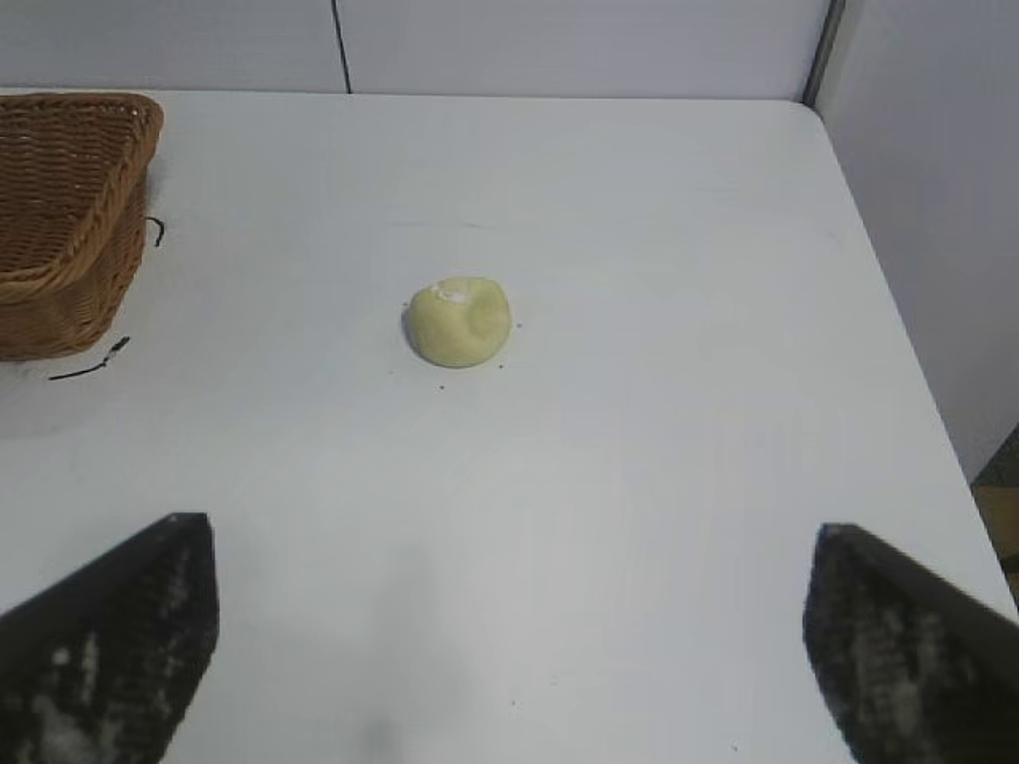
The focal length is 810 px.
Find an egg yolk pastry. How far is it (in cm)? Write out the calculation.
Pixel: (460, 322)
Edge pixels: (449, 279), (466, 367)
Span in pixels = sqrt((466 - 449)^2 + (367 - 279)^2) = 90 px
Physical span ≈ 5.1 cm
Distance = focal length * physical span / span in pixels = 810 * 5.1 / 90 = 45.9 cm
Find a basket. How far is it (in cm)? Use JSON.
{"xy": [72, 303], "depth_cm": 44.5}
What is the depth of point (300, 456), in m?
0.428
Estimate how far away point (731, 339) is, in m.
0.481
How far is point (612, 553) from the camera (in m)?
0.386
